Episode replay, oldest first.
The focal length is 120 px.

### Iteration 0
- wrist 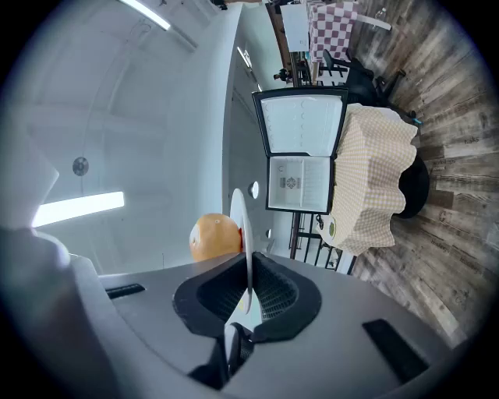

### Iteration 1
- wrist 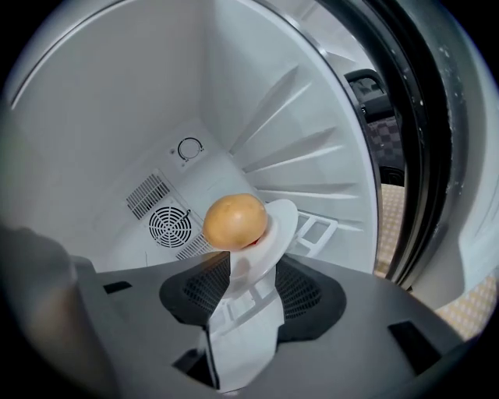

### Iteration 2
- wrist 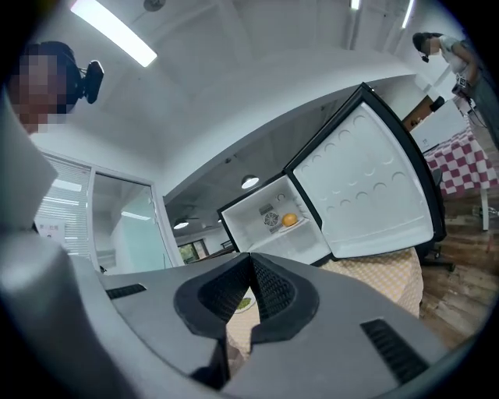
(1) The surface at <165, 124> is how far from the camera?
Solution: 1.84 m
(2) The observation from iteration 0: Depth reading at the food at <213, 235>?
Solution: 0.12 m
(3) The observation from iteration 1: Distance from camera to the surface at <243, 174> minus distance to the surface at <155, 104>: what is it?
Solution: 0.14 m
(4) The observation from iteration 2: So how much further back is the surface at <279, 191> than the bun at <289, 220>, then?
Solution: 0.14 m
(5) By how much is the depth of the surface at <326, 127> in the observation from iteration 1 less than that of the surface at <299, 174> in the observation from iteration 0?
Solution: 0.92 m
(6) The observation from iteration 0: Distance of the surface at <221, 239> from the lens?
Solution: 0.12 m
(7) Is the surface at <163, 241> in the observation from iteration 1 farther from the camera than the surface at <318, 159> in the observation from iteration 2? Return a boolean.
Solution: false
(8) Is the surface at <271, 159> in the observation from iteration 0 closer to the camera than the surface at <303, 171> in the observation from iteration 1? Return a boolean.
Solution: false
